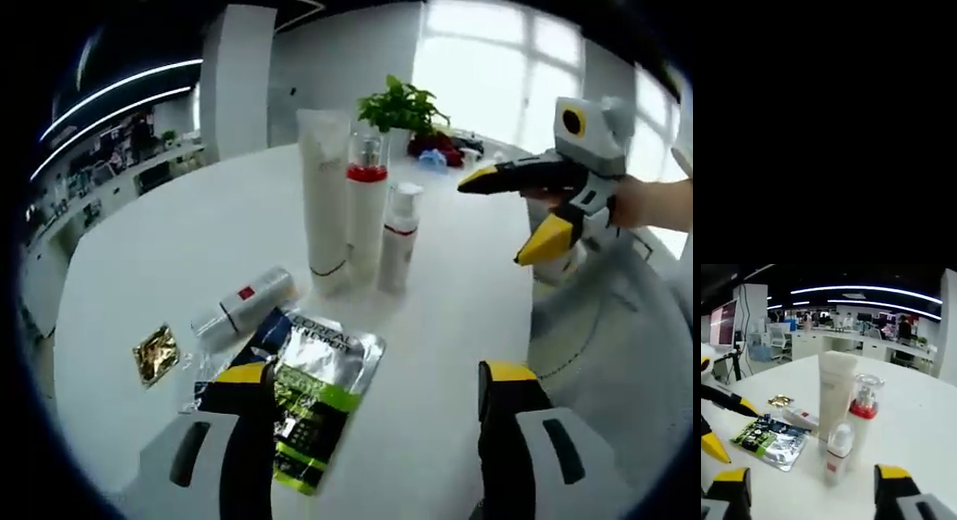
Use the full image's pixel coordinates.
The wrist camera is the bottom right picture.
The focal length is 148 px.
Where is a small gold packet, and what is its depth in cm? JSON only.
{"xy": [780, 401], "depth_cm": 45.1}
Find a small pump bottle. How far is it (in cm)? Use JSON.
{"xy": [838, 453], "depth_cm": 17.4}
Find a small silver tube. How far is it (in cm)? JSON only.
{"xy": [800, 418], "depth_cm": 33.9}
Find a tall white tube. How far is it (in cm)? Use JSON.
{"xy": [833, 403], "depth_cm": 22.3}
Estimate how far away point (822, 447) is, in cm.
28.0
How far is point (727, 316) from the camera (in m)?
0.518
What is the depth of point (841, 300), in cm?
449.9
